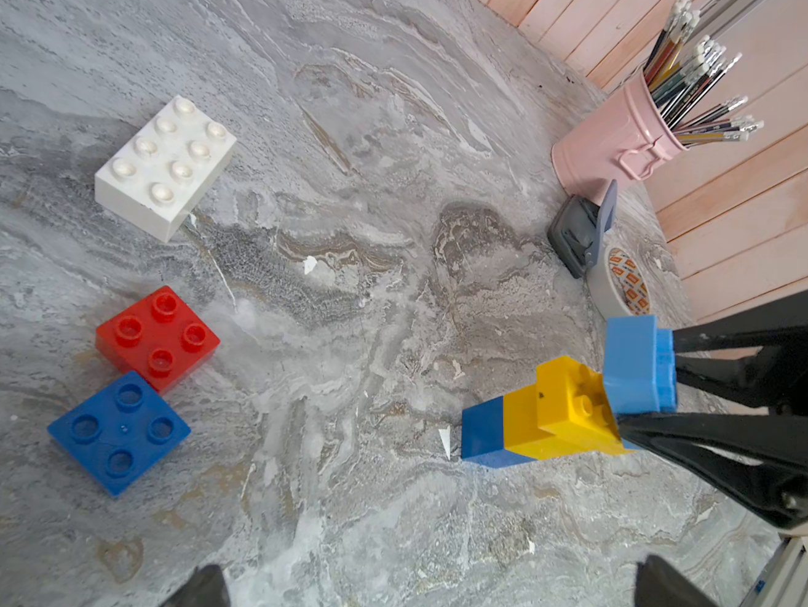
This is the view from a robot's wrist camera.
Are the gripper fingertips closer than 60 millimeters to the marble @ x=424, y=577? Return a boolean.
false
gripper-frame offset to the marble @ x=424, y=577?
left: 4 millimeters, down: 120 millimeters, forward: 84 millimeters
